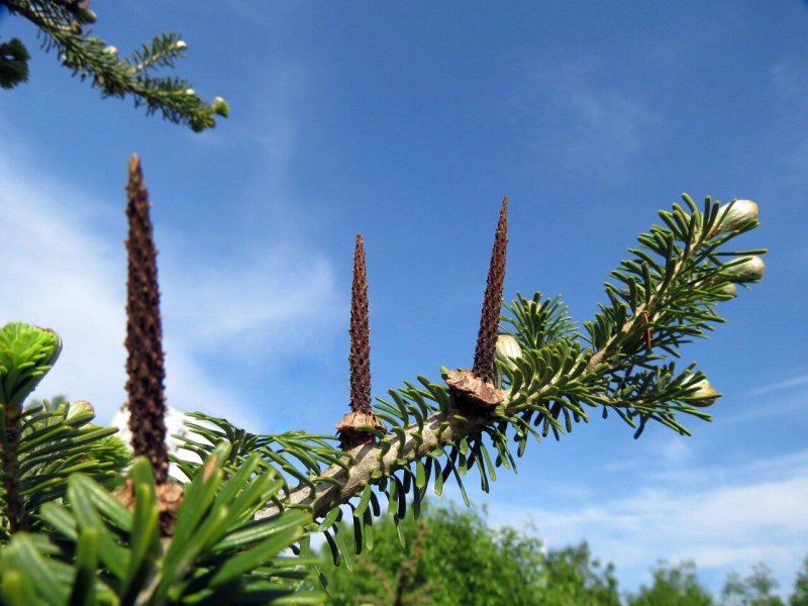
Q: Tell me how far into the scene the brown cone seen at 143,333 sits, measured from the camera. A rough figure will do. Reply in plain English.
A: 14 cm.
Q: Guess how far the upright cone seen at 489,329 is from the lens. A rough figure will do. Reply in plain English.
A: About 20 cm.
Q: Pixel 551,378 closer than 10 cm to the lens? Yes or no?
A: No
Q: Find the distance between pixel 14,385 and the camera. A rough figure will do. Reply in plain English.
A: Approximately 18 cm.
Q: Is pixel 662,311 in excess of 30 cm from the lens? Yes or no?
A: No
